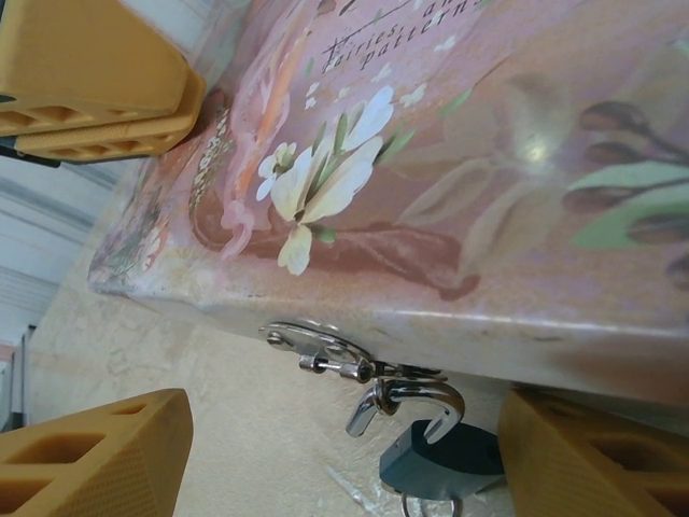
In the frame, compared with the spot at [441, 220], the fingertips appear lower.
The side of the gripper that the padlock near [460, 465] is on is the right.
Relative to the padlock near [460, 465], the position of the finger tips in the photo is higher.
